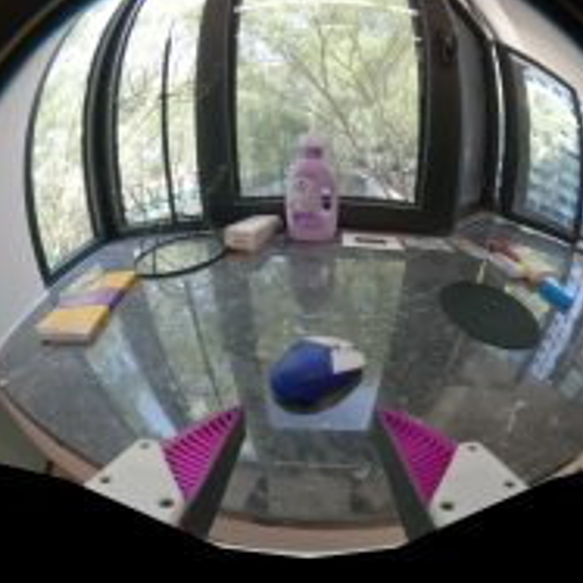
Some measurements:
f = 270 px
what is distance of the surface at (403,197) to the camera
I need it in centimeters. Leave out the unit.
75.0

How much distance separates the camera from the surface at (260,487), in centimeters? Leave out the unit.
18.4

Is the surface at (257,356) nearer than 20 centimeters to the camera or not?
Nope.

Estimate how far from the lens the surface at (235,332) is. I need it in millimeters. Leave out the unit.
376

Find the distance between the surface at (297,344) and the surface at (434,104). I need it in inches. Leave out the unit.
28.3

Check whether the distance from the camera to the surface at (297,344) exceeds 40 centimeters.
Nope.

